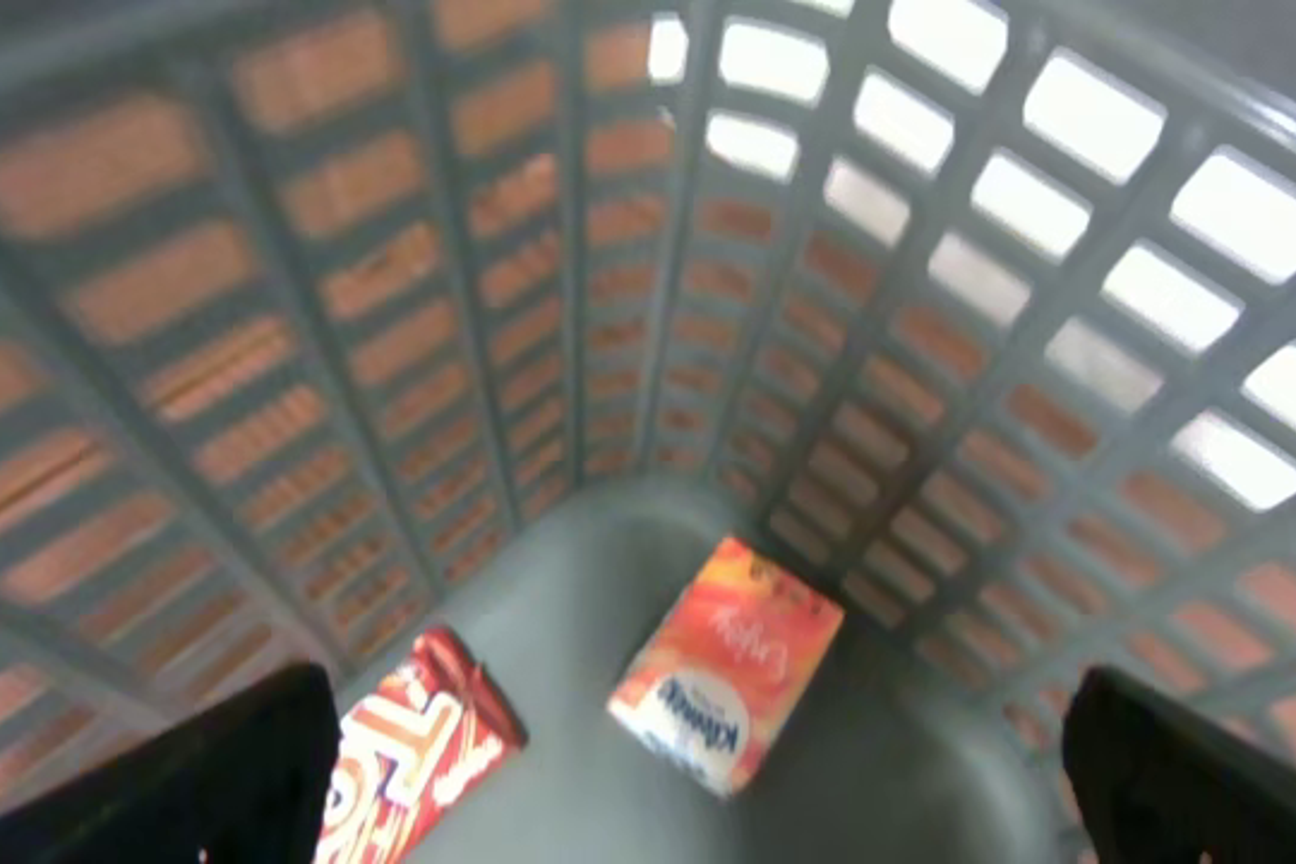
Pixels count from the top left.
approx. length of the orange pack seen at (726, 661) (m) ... 0.079
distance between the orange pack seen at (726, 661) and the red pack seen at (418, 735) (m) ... 0.106
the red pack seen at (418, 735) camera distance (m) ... 0.258
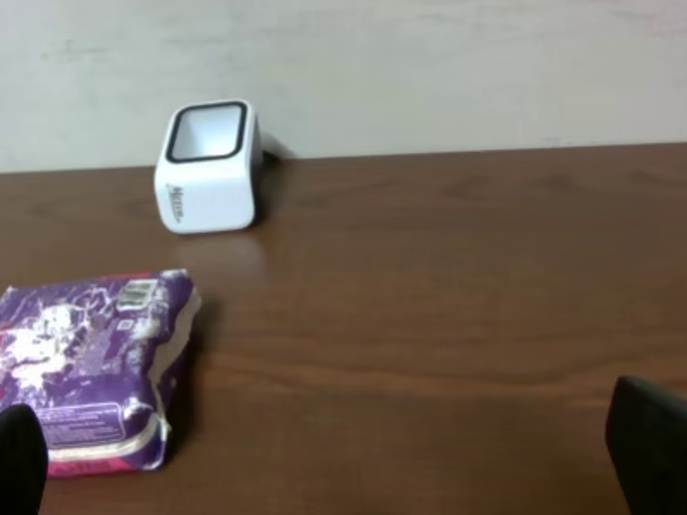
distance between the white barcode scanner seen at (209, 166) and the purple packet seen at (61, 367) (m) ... 0.242
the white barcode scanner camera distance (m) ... 0.489
